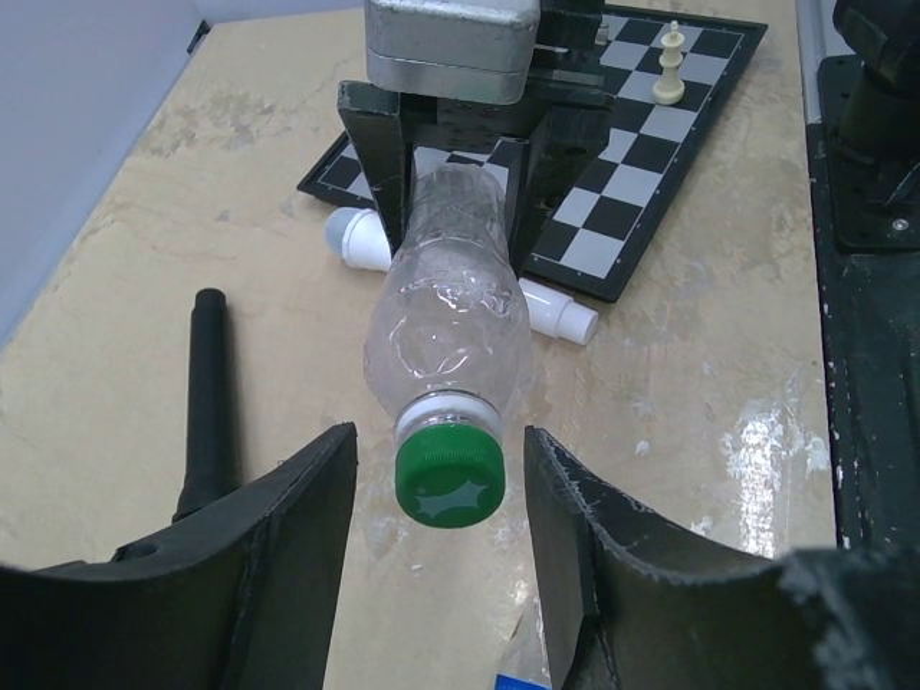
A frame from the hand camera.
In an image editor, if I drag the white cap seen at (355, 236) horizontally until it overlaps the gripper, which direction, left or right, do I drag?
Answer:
right
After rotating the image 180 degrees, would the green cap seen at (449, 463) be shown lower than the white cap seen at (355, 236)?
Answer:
no
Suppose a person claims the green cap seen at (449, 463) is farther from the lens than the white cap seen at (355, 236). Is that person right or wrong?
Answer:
wrong
